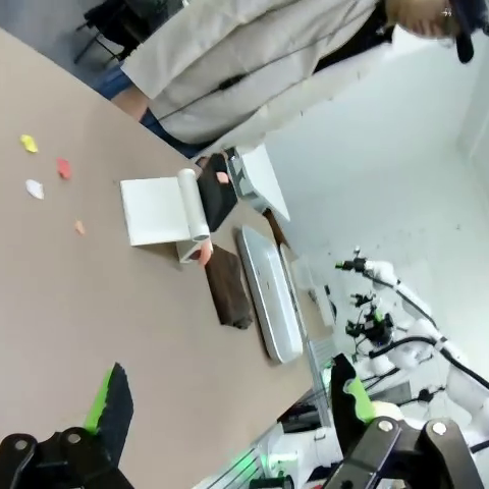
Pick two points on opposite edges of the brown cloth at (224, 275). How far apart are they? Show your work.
Real span ~ 16.6 cm
Edge pixels: (219, 248), (235, 326)
Span in the image = sqrt((235 - 219)**2 + (326 - 248)**2) = 80 px
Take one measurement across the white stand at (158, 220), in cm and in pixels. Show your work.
Real span ~ 10.8 cm
Edge pixels: (128, 226), (204, 212)
Span in the image = sqrt((204 - 128)**2 + (226 - 212)**2) = 77 px
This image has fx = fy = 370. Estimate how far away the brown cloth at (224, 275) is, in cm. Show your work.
Distance = focal length * real span / span in the image = 370 * 16.6 / 80 = 76.8 cm
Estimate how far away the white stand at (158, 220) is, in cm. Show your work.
Distance = focal length * real span / span in the image = 370 * 10.8 / 77 = 51.9 cm
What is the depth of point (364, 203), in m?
4.015
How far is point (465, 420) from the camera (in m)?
2.982
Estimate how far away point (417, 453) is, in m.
0.076
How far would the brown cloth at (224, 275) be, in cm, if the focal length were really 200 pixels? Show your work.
Distance = focal length * real span / span in the image = 200 * 16.6 / 80 = 41.5 cm
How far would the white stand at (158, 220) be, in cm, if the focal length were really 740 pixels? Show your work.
Distance = focal length * real span / span in the image = 740 * 10.8 / 77 = 103.8 cm
